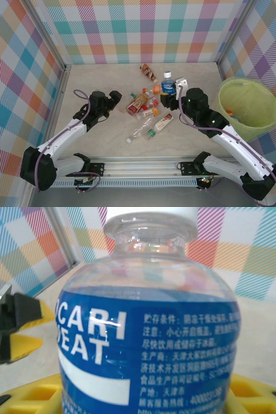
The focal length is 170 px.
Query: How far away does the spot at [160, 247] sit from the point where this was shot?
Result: 2.8 inches.
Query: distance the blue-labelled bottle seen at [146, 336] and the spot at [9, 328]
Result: 10.2 inches.
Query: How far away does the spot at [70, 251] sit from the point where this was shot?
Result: 33.9 inches.
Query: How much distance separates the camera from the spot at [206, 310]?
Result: 2.0 inches.
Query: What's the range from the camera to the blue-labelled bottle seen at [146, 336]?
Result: 1.9 inches.
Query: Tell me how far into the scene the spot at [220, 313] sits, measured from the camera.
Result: 2.1 inches.
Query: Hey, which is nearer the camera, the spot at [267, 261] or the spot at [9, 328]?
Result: The spot at [9, 328].
